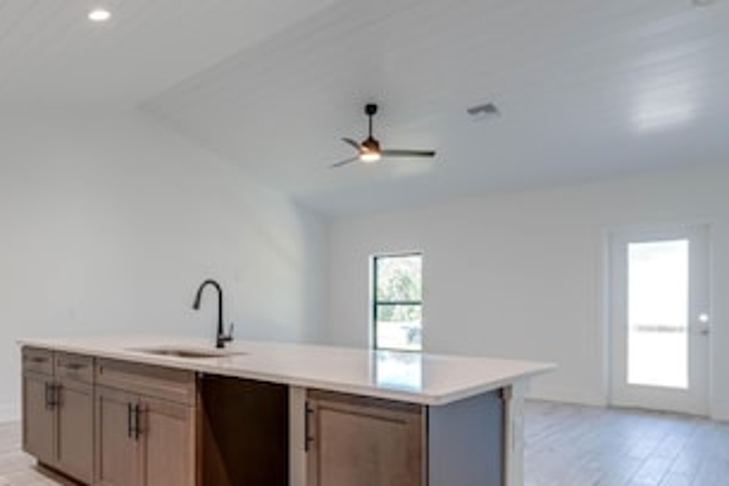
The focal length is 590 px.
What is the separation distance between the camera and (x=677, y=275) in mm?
6492

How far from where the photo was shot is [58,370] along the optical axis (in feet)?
10.2

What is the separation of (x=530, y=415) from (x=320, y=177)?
3588 mm

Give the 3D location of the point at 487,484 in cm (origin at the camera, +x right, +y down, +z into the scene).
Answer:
(40, 83, 203)

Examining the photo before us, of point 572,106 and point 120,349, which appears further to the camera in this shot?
point 572,106

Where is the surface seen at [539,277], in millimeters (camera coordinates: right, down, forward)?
(1858, 442, 7118)

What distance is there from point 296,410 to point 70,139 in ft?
13.7

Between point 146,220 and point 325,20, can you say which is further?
point 146,220

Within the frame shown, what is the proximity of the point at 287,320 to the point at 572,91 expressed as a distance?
4.50 m

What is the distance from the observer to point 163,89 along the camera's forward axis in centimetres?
527

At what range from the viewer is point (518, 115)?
5590 mm

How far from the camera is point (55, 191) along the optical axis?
5280 mm

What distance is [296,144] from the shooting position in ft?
21.6

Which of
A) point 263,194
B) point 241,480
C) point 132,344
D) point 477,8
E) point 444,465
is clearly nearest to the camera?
point 444,465

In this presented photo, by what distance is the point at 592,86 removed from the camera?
5052 millimetres

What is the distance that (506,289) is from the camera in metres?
7.33

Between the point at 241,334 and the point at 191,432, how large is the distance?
16.6 ft

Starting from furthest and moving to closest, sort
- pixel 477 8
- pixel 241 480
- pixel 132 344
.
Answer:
pixel 477 8 → pixel 132 344 → pixel 241 480

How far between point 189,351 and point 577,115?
3.92 m

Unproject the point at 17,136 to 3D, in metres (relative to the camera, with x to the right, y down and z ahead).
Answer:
(-3.16, -0.96, 5.03)

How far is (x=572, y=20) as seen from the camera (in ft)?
14.1

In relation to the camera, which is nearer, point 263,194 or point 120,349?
point 120,349

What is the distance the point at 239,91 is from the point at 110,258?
2072 mm
